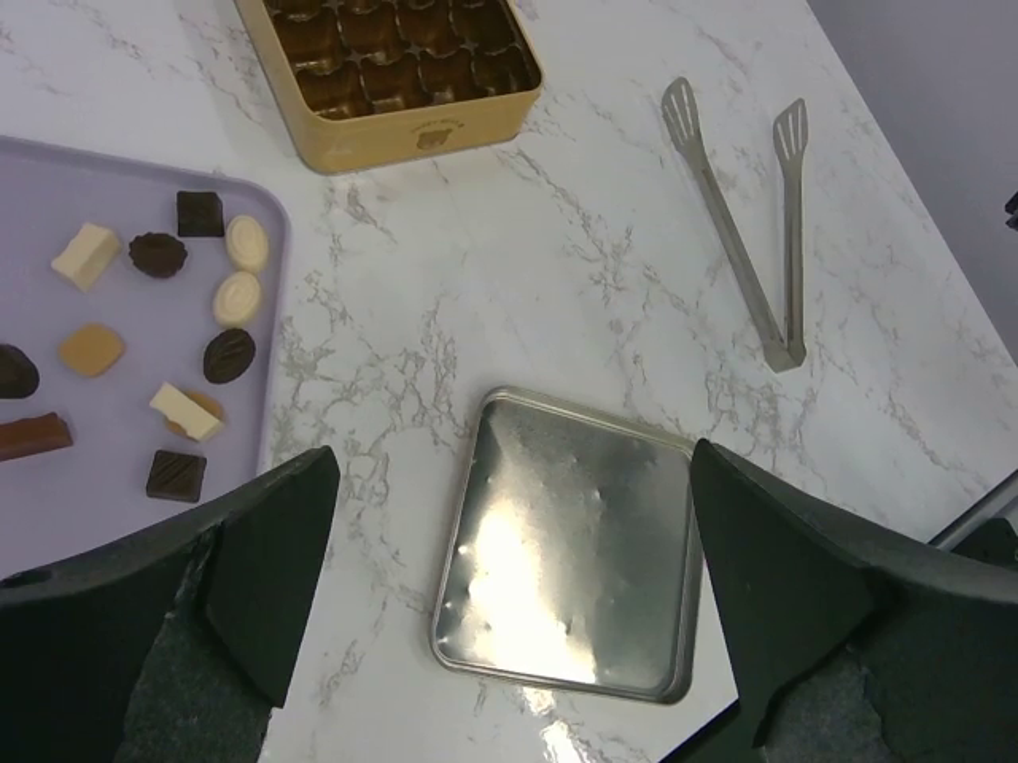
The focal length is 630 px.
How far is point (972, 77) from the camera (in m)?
0.650
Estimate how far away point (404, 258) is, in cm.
44.6
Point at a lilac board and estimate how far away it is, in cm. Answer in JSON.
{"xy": [69, 501], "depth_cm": 33.6}
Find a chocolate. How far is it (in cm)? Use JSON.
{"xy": [231, 350], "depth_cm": 37.4}
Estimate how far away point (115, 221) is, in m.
0.382
